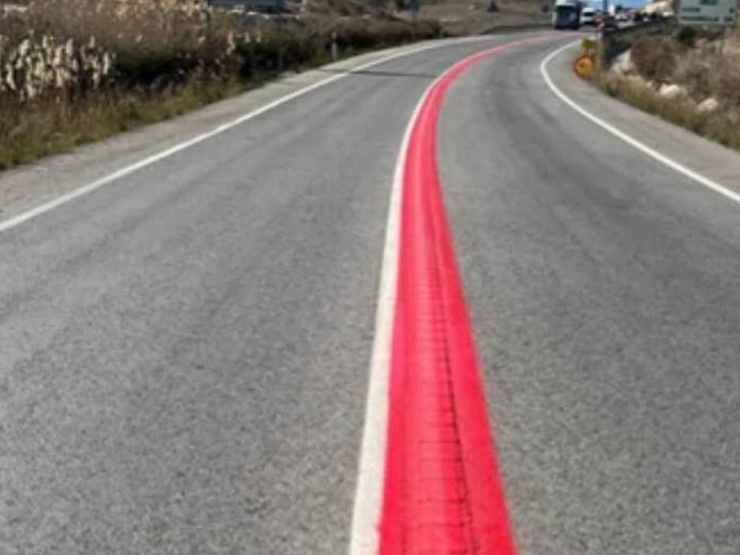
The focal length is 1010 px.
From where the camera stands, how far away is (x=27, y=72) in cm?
1552

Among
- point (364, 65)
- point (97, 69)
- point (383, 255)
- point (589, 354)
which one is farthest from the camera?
point (364, 65)

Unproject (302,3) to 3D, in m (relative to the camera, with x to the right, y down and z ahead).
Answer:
(-4.05, -16.71, 62.27)

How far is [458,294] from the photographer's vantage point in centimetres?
625

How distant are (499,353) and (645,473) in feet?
5.10

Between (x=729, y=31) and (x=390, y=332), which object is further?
(x=729, y=31)

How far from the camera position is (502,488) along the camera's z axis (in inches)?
136

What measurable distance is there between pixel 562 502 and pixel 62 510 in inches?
64.5

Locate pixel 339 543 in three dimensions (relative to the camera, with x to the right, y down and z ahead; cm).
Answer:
(-9, 82, 309)

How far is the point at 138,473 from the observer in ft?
11.8

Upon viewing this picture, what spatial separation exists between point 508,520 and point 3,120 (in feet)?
40.6

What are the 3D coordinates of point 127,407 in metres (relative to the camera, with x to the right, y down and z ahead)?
(-1.01, 0.54, 4.25)

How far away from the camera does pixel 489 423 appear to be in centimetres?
407

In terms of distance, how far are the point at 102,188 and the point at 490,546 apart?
8214mm

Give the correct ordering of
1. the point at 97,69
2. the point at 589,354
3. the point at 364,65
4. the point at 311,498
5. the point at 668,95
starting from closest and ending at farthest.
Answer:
the point at 311,498, the point at 589,354, the point at 97,69, the point at 668,95, the point at 364,65

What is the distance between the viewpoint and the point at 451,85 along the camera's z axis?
2894cm

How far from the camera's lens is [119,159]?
12877mm

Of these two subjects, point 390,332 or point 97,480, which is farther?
point 390,332

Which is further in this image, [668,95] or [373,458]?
[668,95]

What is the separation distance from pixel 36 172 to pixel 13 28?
724 cm

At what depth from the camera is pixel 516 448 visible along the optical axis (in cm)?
382

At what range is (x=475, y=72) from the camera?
35147mm

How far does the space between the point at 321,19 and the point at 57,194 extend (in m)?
46.5
